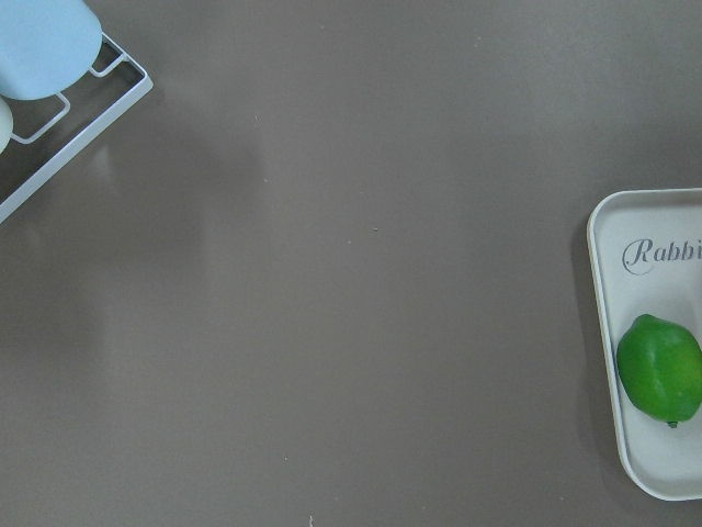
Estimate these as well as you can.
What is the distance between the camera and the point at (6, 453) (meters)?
Around 0.337 m.
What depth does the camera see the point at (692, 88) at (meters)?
Around 0.420 m.
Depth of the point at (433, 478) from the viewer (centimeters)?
Around 35.0 cm.
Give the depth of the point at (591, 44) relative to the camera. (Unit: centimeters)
Around 42.2 cm.
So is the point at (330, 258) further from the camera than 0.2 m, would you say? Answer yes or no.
Yes.
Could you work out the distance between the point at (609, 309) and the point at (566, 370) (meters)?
Around 0.057 m.
